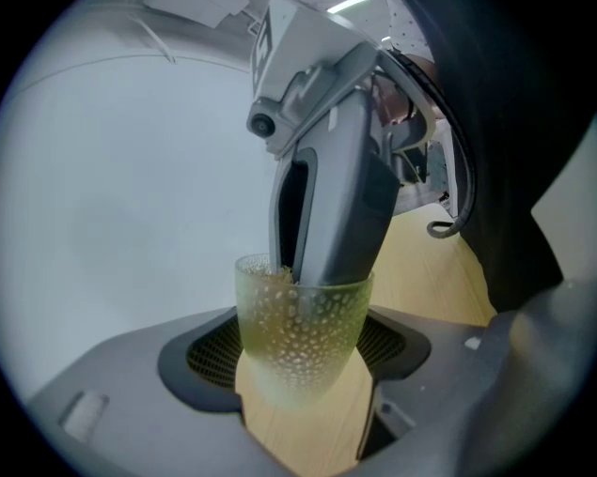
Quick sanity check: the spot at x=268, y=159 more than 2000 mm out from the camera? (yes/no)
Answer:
No.
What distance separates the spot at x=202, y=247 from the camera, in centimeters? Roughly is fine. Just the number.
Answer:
41
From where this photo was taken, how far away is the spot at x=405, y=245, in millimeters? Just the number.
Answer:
253
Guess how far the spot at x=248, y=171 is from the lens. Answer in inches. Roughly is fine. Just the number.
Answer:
26
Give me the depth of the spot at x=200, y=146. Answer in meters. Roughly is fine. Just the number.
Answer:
0.46
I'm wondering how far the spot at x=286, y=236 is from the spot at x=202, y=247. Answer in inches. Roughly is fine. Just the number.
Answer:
17
